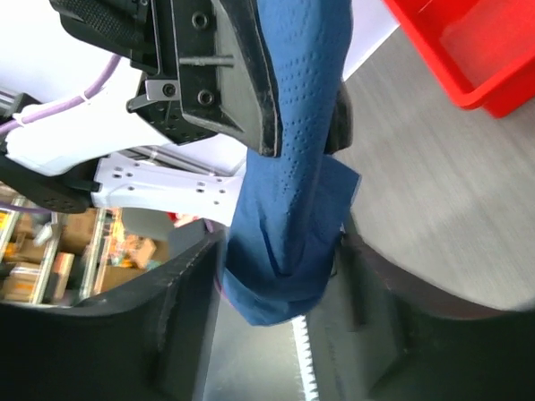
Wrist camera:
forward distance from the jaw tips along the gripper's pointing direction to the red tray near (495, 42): 13.8 inches
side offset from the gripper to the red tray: Right by 10.3 inches
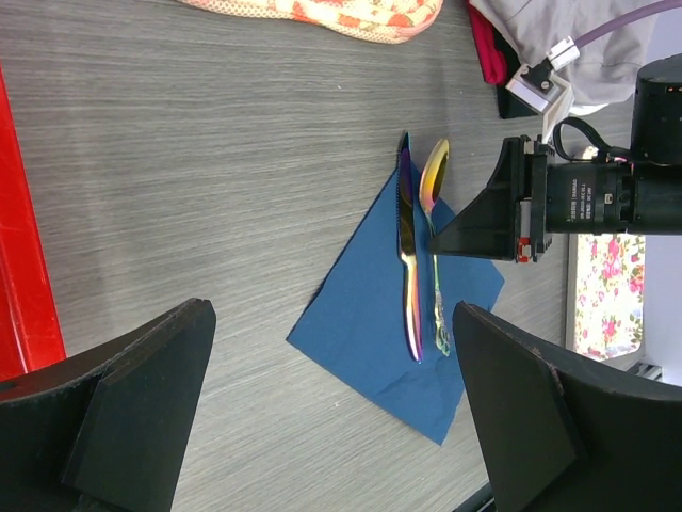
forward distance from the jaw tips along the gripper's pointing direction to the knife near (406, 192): 8.3 inches
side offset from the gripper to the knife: Right by 2.5 inches
